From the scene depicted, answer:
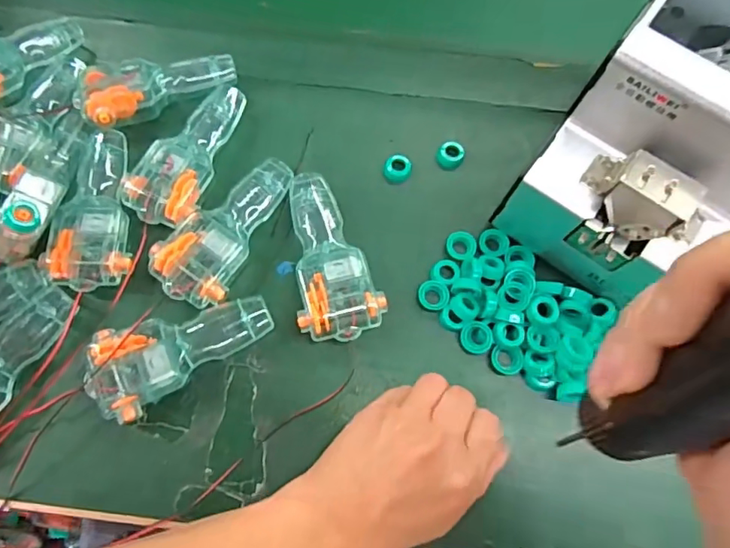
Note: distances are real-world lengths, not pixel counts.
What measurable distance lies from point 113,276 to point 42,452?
0.403ft

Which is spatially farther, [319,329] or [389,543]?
[319,329]

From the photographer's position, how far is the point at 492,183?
1.394 ft

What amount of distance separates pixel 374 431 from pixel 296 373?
0.291ft

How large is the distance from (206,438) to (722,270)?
1.002ft

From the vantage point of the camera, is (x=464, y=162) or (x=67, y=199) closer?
(x=67, y=199)

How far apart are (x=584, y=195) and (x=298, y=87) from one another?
24.8 centimetres

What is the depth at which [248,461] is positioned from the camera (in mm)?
347

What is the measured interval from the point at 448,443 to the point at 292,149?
0.258 meters

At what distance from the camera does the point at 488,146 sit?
0.436 metres

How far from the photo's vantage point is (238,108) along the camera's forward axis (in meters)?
0.422

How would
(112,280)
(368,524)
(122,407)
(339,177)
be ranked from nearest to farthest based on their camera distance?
1. (368,524)
2. (122,407)
3. (112,280)
4. (339,177)

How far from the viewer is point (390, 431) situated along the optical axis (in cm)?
30.4

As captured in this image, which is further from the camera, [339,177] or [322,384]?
[339,177]

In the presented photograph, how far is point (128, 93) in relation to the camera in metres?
0.396

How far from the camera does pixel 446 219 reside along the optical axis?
1.383 ft

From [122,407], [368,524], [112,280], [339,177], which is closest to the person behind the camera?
[368,524]

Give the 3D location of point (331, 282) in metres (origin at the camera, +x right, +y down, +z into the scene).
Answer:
(-0.023, 0.006, 0.370)

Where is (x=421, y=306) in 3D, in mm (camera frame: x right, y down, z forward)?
(41, 24, 396)

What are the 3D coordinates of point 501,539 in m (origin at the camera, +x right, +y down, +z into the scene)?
(0.087, 0.171, 0.353)

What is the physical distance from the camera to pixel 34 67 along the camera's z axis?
40.6 cm

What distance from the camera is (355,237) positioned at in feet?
1.363

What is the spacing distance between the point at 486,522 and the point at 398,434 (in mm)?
110
